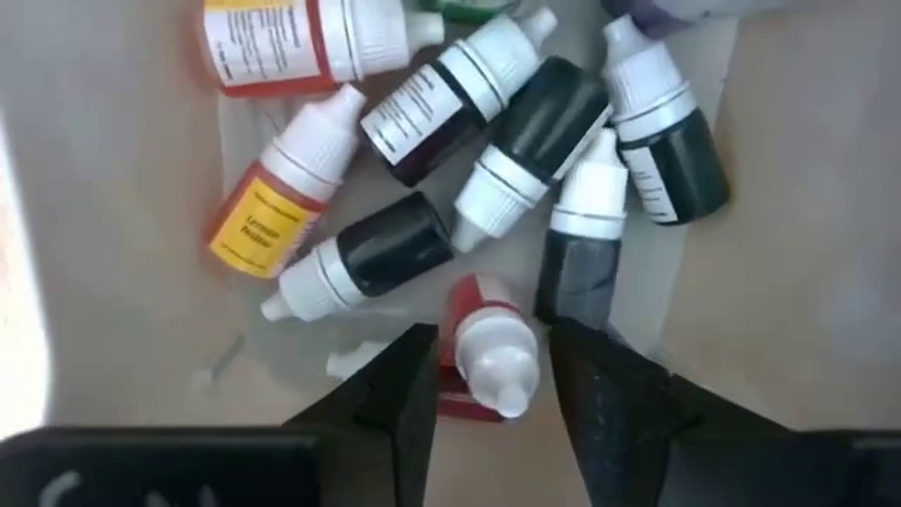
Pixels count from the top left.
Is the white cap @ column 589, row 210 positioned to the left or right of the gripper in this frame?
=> right
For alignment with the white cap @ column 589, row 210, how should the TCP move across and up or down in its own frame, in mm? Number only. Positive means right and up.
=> [20, 29]
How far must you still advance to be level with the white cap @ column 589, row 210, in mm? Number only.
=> 5
